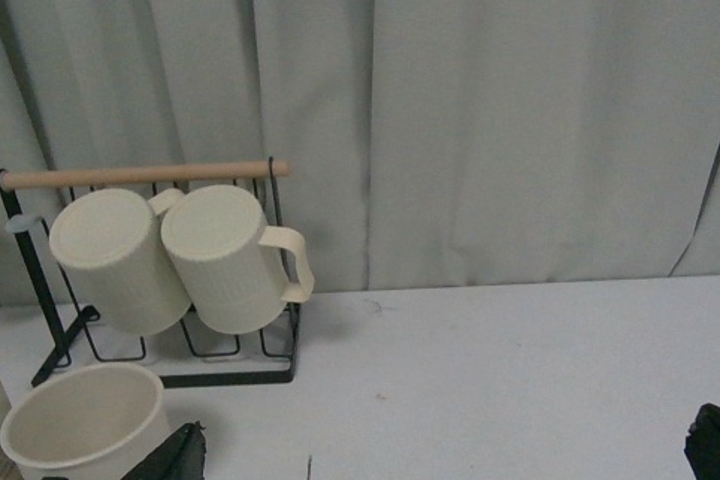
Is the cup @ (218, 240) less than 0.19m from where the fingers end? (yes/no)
No.

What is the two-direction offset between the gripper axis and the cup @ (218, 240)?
0.118m to the left and 0.108m down.

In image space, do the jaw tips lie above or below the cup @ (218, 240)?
Below.

